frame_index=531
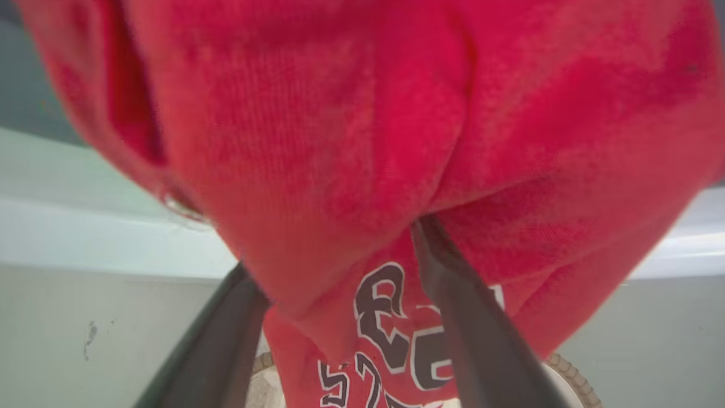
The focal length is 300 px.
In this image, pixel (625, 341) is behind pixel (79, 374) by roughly 5.7 cm.
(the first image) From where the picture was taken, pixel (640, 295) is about 41.2 cm away.
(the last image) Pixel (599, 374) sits 38.0 cm from the camera.
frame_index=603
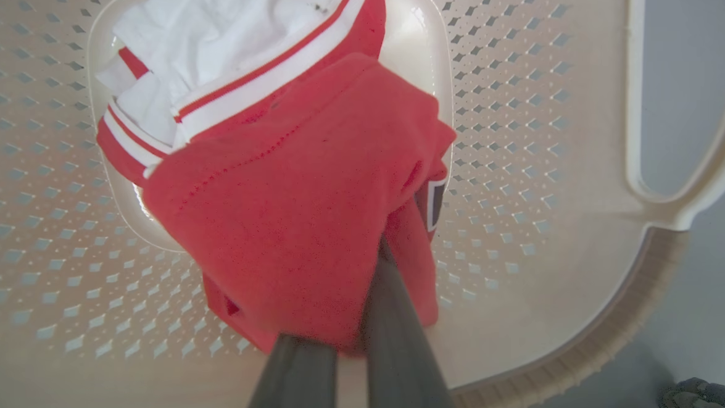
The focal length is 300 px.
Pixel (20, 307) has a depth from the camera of 13.3 cm.
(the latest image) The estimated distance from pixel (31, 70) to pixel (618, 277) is 30.2 cm.
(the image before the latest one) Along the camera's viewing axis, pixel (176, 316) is 36.1 cm out.
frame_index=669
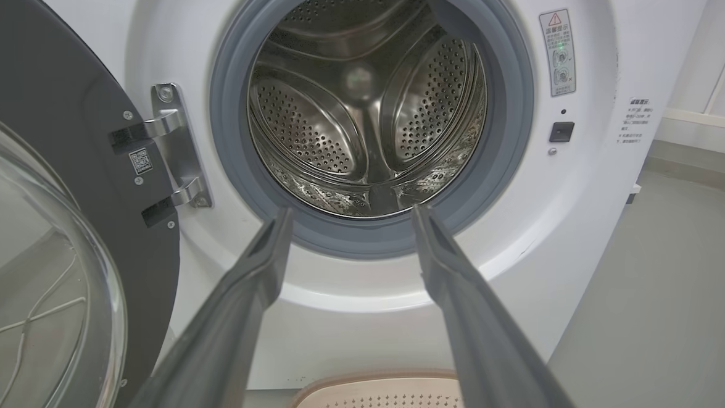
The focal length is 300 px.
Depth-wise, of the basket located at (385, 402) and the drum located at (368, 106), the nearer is the basket.
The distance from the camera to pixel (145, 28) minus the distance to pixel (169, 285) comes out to -5.5 cm.
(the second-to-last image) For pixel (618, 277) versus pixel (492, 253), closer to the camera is pixel (618, 277).
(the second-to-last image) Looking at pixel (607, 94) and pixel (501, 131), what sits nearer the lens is pixel (607, 94).
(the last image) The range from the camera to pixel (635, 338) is 63.5 cm.
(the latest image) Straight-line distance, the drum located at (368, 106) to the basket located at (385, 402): 57.1 cm.
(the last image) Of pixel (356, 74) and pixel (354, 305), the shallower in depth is pixel (354, 305).
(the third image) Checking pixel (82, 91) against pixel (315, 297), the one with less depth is pixel (82, 91).
